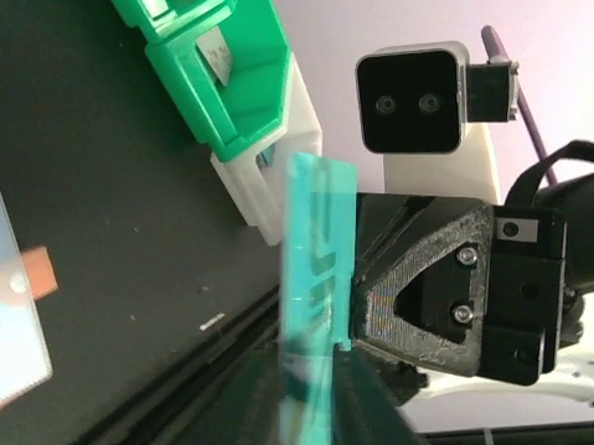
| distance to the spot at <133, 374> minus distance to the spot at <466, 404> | -45 cm |
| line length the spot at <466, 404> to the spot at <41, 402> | 68 cm |
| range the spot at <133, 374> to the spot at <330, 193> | 26 cm |
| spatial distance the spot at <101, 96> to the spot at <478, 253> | 27 cm |
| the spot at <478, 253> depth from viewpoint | 17 cm |
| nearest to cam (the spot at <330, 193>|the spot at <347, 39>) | The spot at <330, 193> |
